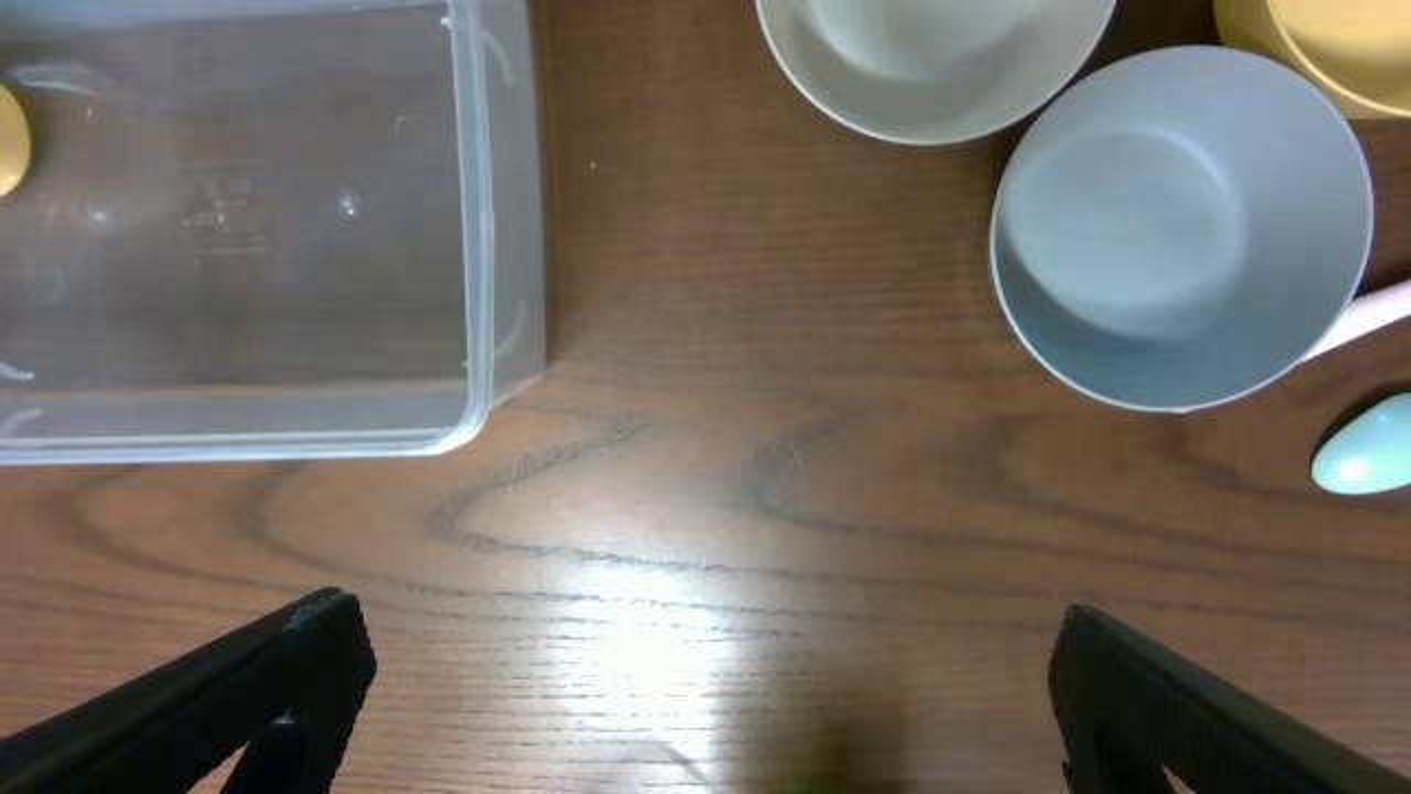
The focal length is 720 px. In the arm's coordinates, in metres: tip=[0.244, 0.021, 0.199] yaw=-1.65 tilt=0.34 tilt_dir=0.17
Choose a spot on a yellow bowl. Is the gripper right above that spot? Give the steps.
Yellow bowl: at (1339, 40)
Spot straight below the gripper: (745, 428)
Error right in the picture ≈ 0.219 m
Error up in the picture ≈ 0.149 m
Picture right, in the arm's axes = (cos(yaw), sin(yaw)) = (cos(-1.65), sin(-1.65)) = (-0.079, -0.997)
Picture up, in the arm's axes = (-sin(yaw), cos(yaw)) = (0.997, -0.079)
Move = error right * picture right + error up * picture up = 0.219 * (-0.079, -0.997) + 0.149 * (0.997, -0.079) = (0.131, -0.230) m
New position = tip + move = (0.244, 0.021) + (0.131, -0.230) = (0.375, -0.209) m
Distance to move = sqrt(0.131^2 + (-0.230)^2) = 0.265 m
Lined up (within 0.02 m)? 0.265 >= 0.02, so no
